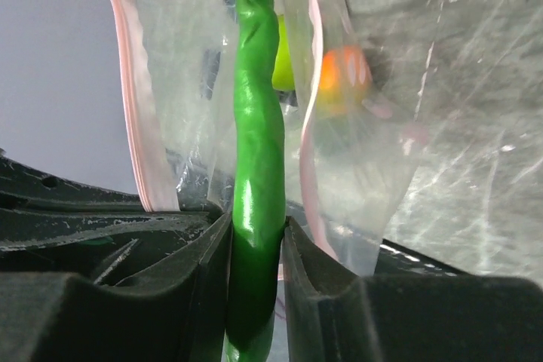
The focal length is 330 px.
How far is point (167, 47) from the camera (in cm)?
56.8
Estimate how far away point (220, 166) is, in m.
0.554
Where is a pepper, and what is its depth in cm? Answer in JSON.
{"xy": [260, 197], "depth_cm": 12.2}
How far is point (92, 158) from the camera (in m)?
0.656
